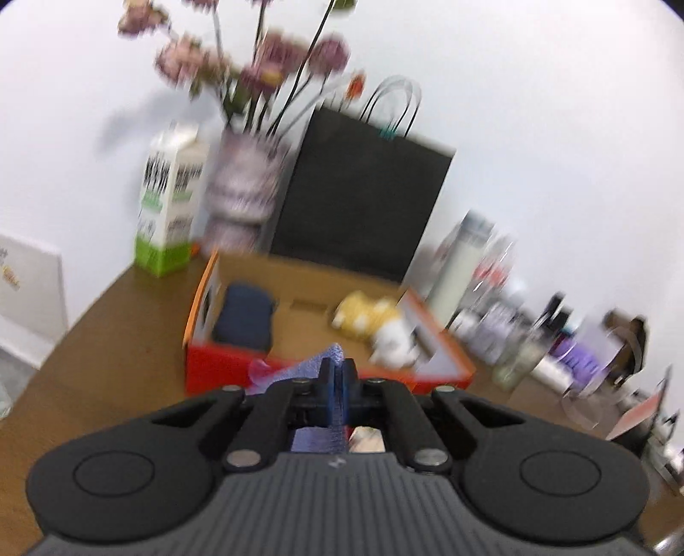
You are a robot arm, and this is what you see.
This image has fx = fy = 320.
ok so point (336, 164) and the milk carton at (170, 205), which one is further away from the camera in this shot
point (336, 164)
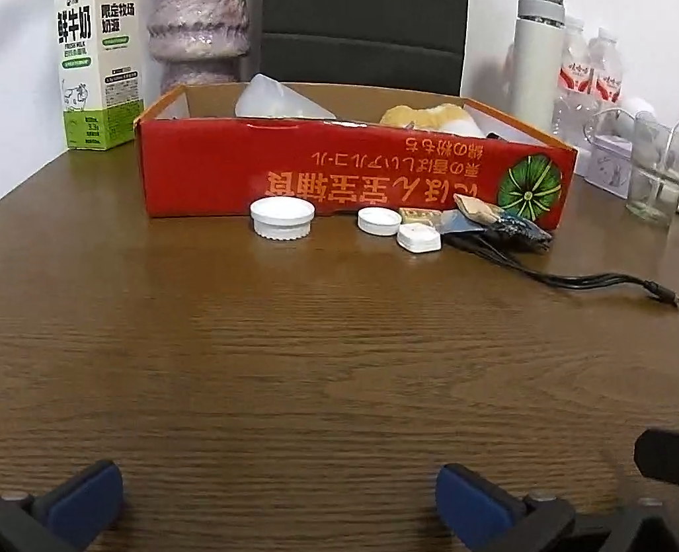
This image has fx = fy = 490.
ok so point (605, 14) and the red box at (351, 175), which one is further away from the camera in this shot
point (605, 14)
